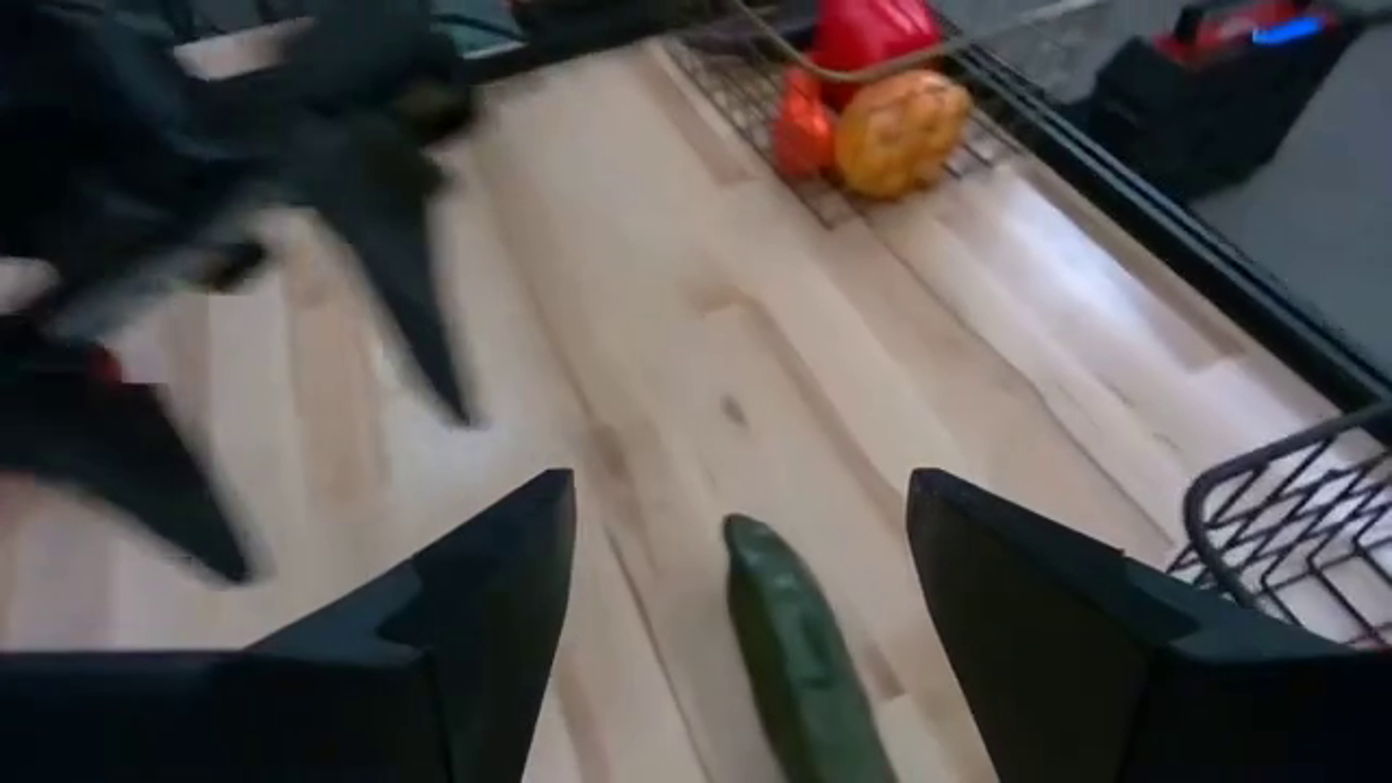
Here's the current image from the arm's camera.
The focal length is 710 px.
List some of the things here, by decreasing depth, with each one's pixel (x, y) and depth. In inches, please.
- orange bell pepper: [803, 133], 17.6 in
- black wire basket: [1297, 529], 12.5 in
- green cucumber: [816, 716], 9.9 in

